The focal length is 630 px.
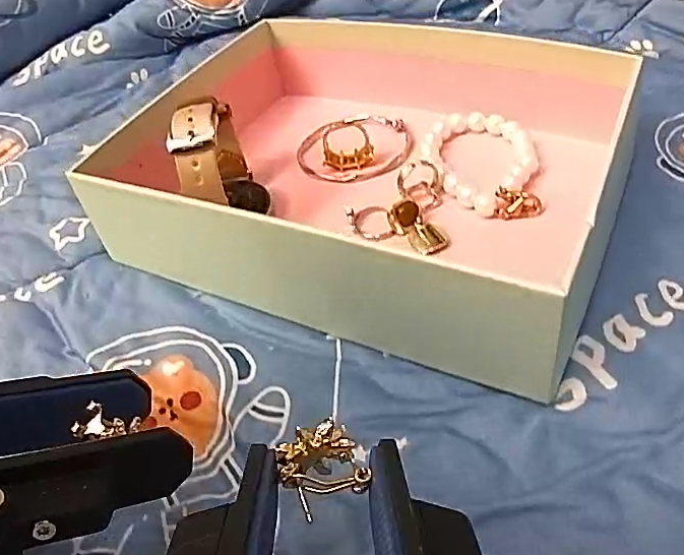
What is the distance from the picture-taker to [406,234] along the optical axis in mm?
243

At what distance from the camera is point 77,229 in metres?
0.277

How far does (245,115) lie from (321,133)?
46 millimetres

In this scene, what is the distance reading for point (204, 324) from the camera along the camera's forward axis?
22.1 cm

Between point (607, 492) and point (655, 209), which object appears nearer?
point (607, 492)

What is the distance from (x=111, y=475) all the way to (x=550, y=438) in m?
0.119

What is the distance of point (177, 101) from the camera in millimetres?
276

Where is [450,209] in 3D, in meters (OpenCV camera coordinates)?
(0.044, -0.027, 0.250)

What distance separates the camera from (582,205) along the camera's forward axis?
0.238 meters

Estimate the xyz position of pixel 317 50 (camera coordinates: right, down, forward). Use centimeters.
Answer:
(-1.2, -11.9, 31.2)

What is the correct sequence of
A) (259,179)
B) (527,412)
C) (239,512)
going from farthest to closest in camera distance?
(259,179) → (527,412) → (239,512)

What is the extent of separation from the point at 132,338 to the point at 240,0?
277mm

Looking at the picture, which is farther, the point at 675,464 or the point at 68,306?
the point at 68,306

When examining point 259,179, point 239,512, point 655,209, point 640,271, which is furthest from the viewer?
point 259,179

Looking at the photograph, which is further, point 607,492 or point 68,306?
point 68,306

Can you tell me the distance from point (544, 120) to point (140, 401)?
0.217m

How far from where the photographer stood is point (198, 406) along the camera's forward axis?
19.3 cm

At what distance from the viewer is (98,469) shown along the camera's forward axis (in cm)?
11.9

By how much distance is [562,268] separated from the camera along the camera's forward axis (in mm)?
217

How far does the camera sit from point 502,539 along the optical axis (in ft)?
0.494

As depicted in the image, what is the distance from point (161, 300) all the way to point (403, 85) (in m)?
0.160

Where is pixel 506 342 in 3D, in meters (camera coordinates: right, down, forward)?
(0.046, 0.018, 0.168)

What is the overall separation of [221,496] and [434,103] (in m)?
0.213
